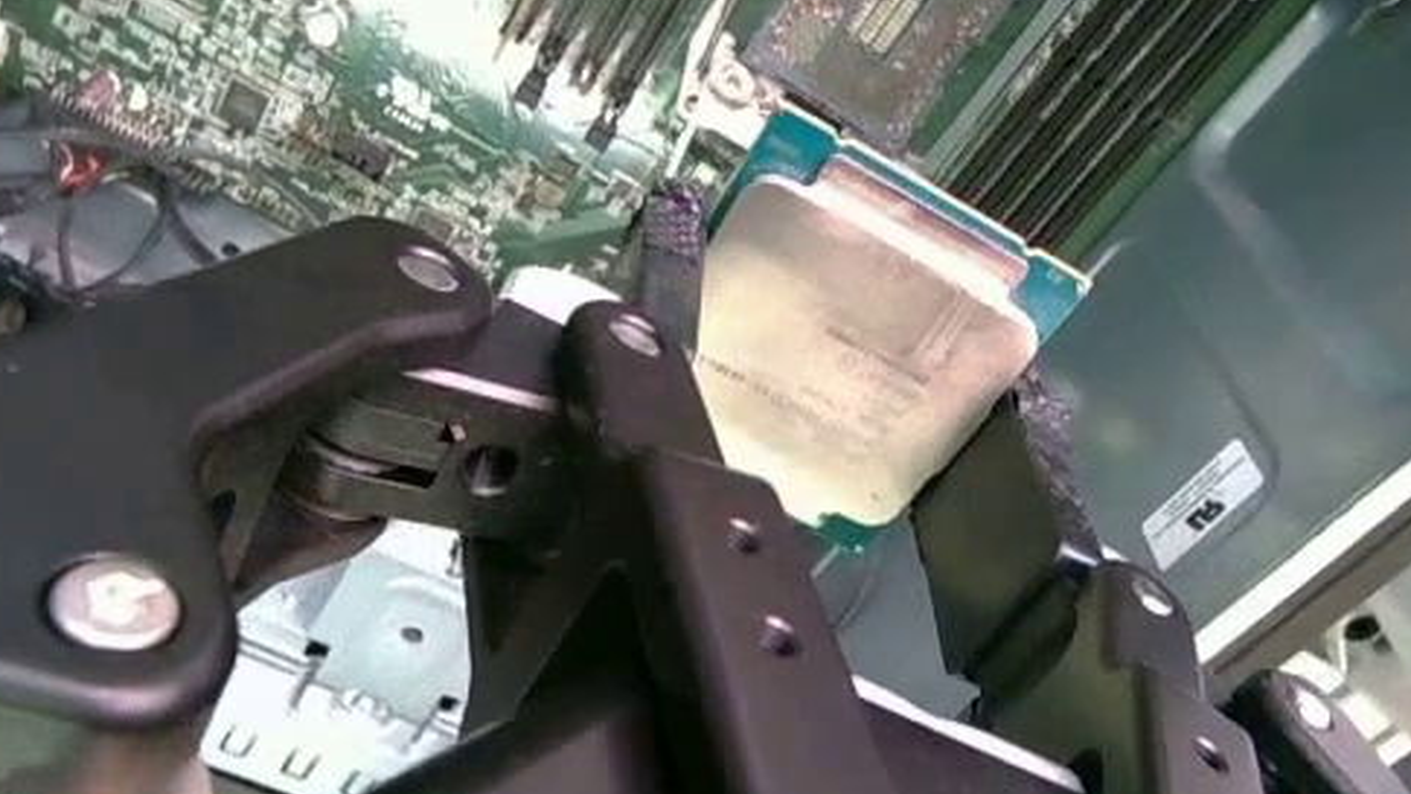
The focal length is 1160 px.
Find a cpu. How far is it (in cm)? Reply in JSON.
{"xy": [871, 324], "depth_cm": 14.2}
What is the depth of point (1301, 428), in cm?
23.5
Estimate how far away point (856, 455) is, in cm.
15.4
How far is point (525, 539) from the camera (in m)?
0.109
